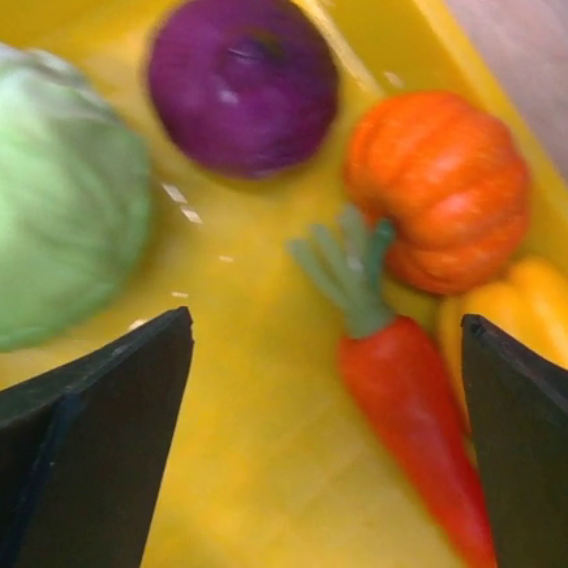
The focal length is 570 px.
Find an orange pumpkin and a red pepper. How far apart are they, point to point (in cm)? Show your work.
Orange pumpkin: pixel (435, 164), depth ≈ 19.7 cm
Red pepper: pixel (392, 365), depth ≈ 23.2 cm
Offset in the image plane ≈ 7.8 cm
Depth offset = 23.2 − 19.7 = 3.5 cm
Total distance = √(offset in the image plane² + depth offset²) = √(7.8² + 3.5²) = 8.5 cm
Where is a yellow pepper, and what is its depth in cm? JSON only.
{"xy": [534, 306], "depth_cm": 22.7}
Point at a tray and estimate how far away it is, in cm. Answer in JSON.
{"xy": [285, 493], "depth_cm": 25.2}
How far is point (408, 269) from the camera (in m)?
0.227
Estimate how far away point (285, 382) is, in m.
0.254
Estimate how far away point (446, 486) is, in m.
0.240
